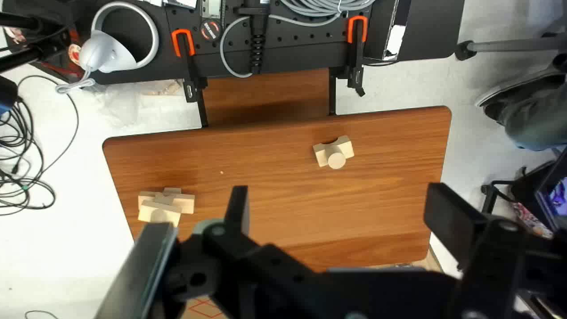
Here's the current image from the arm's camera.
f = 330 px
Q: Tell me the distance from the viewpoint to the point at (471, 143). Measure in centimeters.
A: 145.1
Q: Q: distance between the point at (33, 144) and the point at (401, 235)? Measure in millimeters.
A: 1446
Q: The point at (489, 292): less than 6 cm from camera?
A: no
